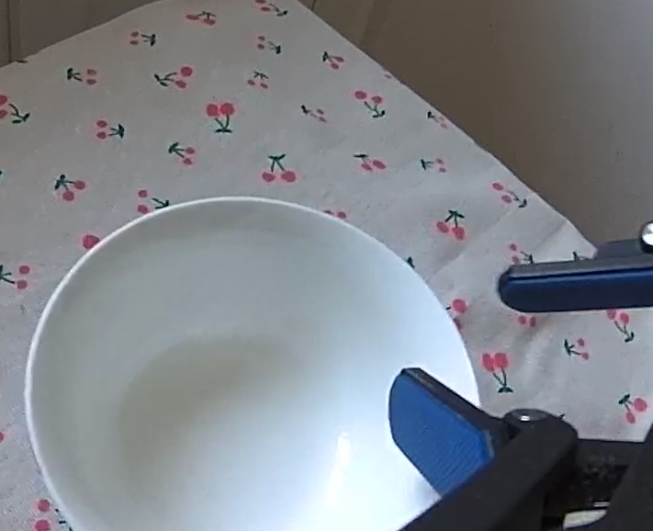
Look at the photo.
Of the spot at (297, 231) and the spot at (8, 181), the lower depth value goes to the spot at (297, 231).
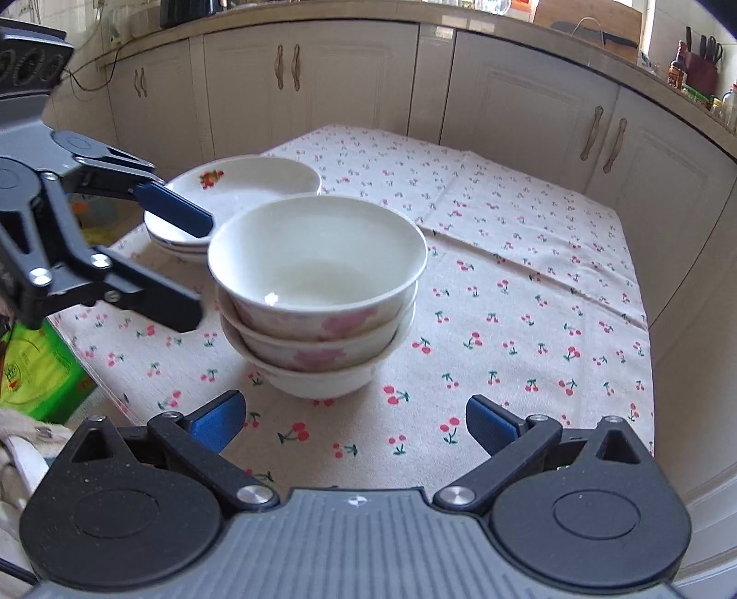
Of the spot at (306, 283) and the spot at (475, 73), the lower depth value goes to the spot at (306, 283).
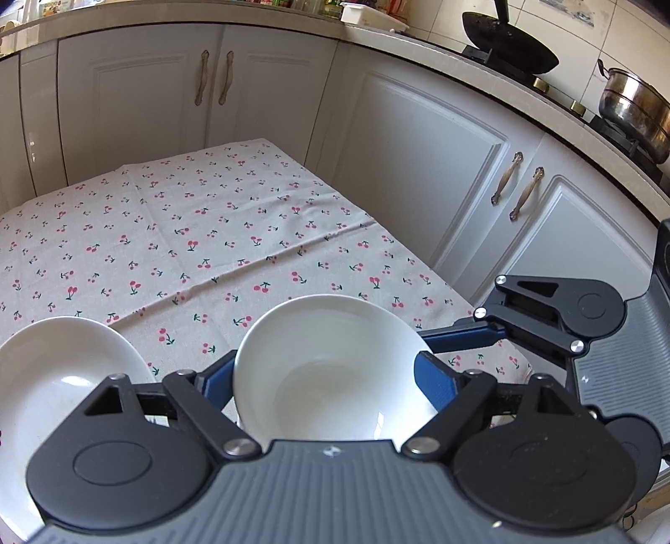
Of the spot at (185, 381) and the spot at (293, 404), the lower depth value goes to the spot at (185, 381).
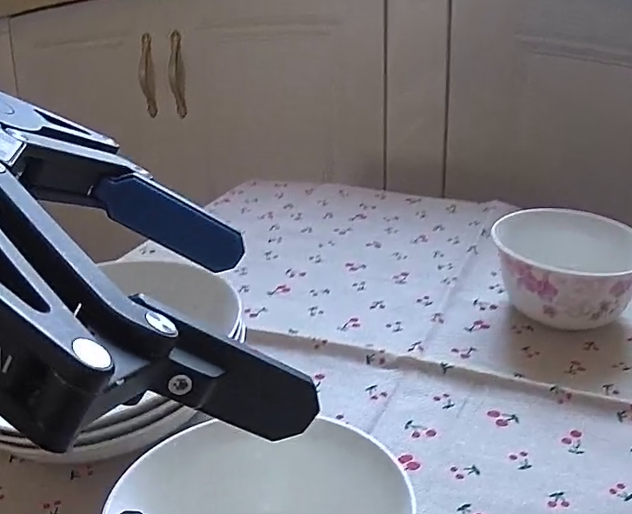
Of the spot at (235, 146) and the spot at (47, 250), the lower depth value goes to the spot at (47, 250).
